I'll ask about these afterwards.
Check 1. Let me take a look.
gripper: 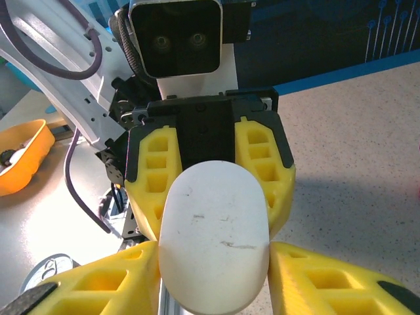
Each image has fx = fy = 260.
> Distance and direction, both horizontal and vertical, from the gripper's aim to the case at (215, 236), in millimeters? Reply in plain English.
Just 0 millimeters right and 9 millimeters up.
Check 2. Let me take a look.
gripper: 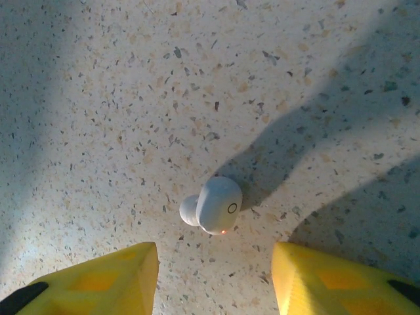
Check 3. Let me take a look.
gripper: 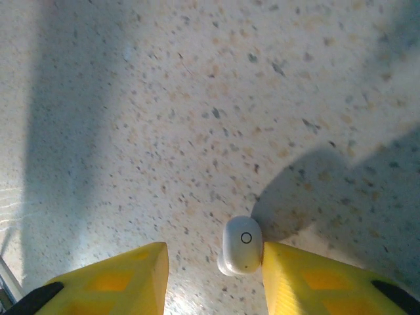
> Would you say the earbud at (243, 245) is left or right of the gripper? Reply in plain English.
Going by the photo, right.
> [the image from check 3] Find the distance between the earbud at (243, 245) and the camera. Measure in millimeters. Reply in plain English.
I'd estimate 95 millimeters.
